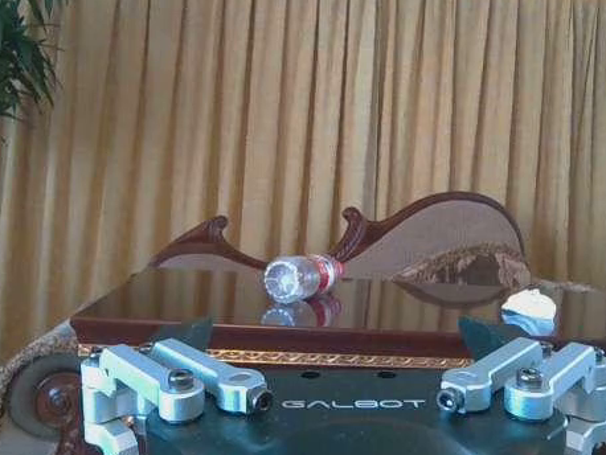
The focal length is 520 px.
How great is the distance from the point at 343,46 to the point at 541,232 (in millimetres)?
1538

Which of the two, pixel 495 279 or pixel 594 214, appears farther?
pixel 594 214

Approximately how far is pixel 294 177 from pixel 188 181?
544 millimetres

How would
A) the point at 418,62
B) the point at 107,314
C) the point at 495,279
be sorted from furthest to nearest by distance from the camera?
the point at 418,62, the point at 495,279, the point at 107,314

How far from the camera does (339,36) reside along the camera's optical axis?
8.910 feet

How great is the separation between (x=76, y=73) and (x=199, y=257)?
122.3 centimetres

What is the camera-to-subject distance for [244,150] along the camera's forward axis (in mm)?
2716

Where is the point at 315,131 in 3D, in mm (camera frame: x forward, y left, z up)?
(2717, -67, 505)

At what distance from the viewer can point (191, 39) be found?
2.633 m

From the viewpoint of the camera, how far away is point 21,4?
2.455 m

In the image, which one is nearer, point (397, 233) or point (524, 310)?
point (524, 310)

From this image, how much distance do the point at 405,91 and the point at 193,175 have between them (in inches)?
48.21

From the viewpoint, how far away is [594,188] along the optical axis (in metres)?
3.016

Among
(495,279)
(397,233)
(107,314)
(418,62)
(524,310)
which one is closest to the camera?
(107,314)

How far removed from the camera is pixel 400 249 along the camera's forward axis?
2221 millimetres

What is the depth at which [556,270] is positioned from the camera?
2911mm

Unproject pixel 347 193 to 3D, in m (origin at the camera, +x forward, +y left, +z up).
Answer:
(2.735, -0.234, 0.179)

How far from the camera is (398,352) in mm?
607

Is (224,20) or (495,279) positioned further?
(224,20)

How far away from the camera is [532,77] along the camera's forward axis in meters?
2.925

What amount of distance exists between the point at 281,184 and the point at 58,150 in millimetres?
1115

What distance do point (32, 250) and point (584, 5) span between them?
332.5 centimetres

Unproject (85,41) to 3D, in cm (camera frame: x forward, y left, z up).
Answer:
(255.8, 108.4, 92.7)
